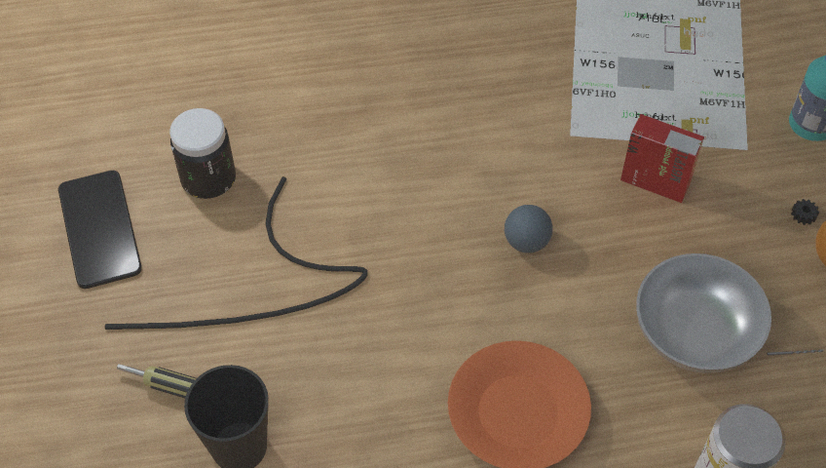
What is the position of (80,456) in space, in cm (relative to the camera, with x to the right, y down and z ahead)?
(-33.9, 22.7, 128.5)

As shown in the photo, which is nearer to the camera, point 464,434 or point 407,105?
point 464,434

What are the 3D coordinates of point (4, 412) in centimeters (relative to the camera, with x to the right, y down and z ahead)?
(-42.5, 18.6, 131.2)

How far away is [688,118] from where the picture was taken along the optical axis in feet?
5.000

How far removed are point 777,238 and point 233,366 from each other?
633 millimetres

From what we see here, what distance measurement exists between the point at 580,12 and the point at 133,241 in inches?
25.06

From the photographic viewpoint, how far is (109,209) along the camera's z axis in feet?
4.738

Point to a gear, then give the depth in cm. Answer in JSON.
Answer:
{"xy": [804, 208], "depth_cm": 144.4}

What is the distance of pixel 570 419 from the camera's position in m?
1.293

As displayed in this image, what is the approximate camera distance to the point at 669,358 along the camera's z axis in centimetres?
129.7

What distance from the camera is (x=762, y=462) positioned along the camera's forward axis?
114.8 cm

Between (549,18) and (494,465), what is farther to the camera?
(549,18)

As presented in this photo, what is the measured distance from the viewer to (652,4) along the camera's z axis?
64.08 inches

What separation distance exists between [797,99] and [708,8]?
20.3cm

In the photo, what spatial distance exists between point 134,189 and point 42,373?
249mm

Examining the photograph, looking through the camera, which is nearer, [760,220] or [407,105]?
[760,220]

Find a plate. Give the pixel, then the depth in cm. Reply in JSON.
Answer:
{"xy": [519, 405], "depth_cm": 131.1}

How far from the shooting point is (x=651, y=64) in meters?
1.571

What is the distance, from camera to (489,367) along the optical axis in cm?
132.6
